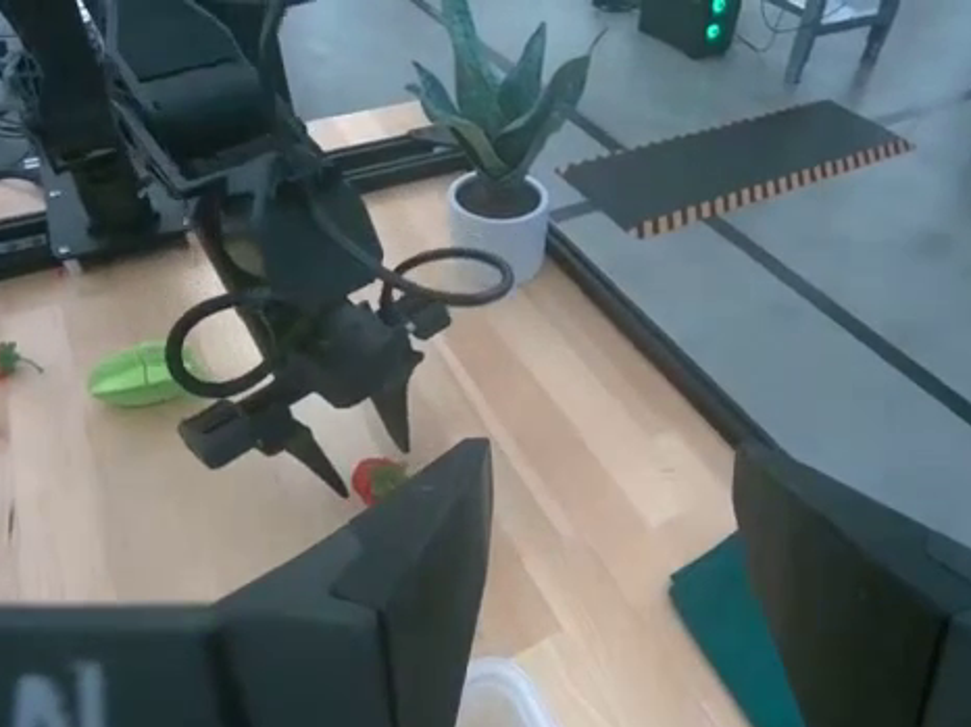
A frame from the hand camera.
[request] With respect to the gripper, is the red strawberry @ column 376, row 469 located on the left or on the right?
[reply] Left
[request] After going 0.78 meters forward, am I still short of the red strawberry @ column 376, row 469? Reply YES or NO.
[reply] NO
